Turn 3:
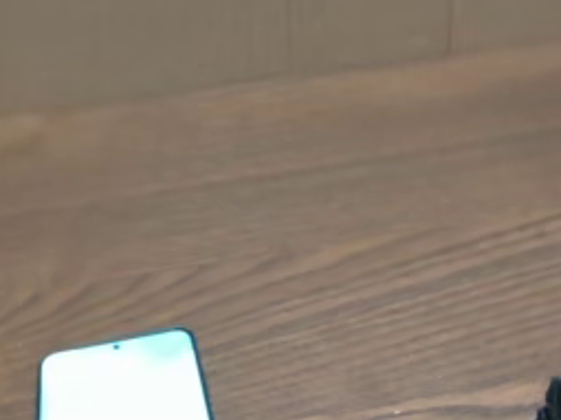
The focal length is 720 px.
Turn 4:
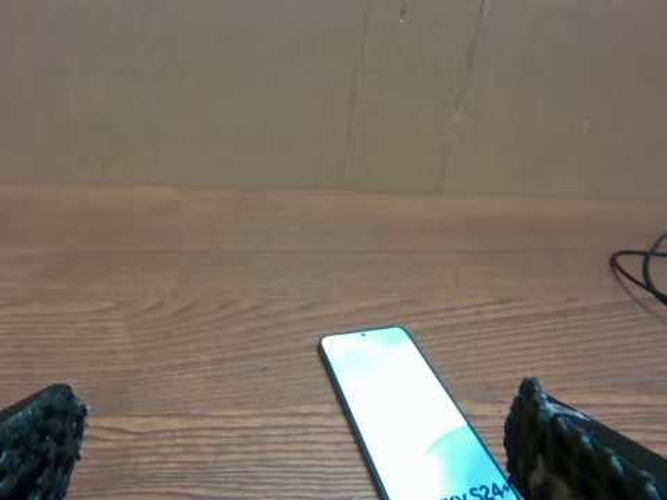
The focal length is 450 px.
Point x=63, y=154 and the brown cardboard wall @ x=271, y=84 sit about 10.9 inches from each other.
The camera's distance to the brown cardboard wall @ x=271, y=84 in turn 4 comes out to 21.8 inches.
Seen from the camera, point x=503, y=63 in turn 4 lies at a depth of 23.6 inches.
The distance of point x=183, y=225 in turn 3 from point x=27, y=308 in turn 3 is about 4.3 inches.
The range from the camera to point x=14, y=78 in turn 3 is 22.7 inches.
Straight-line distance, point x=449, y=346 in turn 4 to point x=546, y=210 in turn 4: 14.8 inches.
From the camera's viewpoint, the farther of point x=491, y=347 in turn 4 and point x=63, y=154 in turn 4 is point x=63, y=154 in turn 4.
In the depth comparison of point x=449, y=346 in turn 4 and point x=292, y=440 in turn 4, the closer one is point x=292, y=440 in turn 4.
